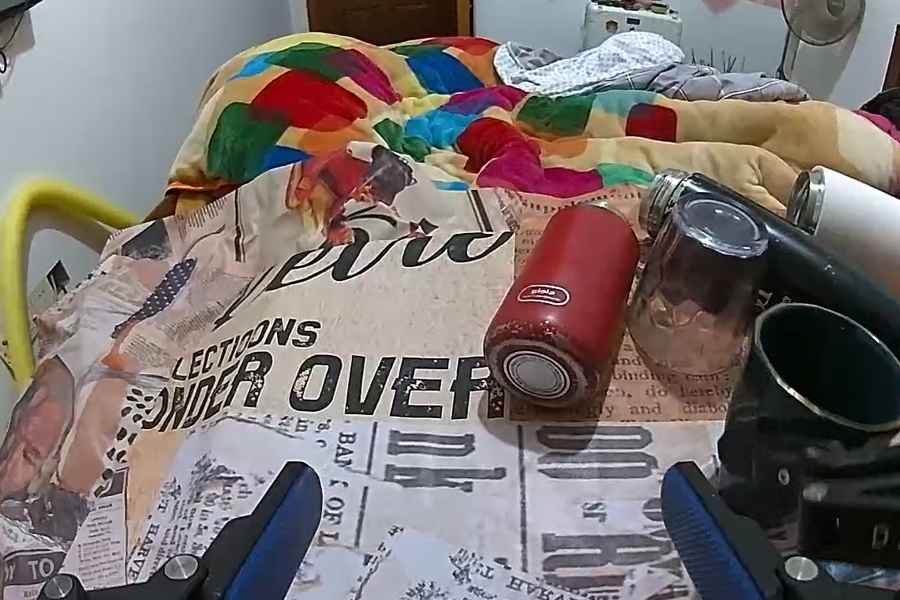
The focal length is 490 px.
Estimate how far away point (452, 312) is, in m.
0.30
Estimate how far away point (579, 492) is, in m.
0.21
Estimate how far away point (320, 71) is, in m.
0.66
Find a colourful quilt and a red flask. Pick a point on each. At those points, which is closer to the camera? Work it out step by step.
Colourful quilt: pixel (295, 99), depth ≈ 60.0 cm
Red flask: pixel (553, 338), depth ≈ 20.5 cm
Compare the depths: 20.5 < 60.0
Closer: red flask
